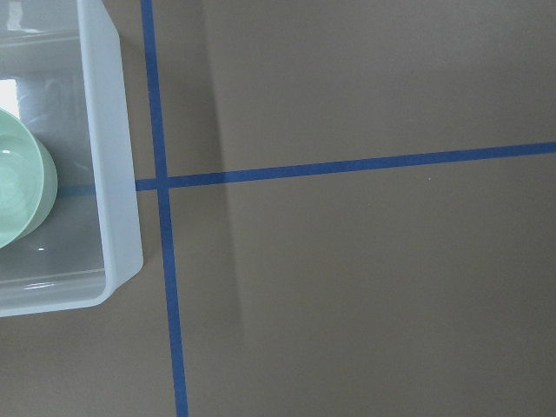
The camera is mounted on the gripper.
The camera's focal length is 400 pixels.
How far does the surface at (446,91) lie from the point of view of this shot? Measure in millimeters. Answer in JSON.

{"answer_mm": 370}

How far does the bowl located at (23,191) lie from the point of view of this shot? Measure in millimeters. Answer in JSON.

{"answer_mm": 350}

How far does the surface at (162,57) lie from the point of view of this shot? Measure in millimeters. Answer in JSON.

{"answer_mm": 360}

How far does the surface at (542,76) lie from the point of view of this shot? Measure in millimeters. Answer in JSON.

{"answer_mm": 375}

How far does the surface at (534,145) lie from the point of view of this shot? Measure in millimeters. Answer in JSON.

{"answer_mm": 372}

How far does the surface at (284,352) lie from the point of view of this shot? Measure in millimeters. Answer in JSON.

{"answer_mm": 354}

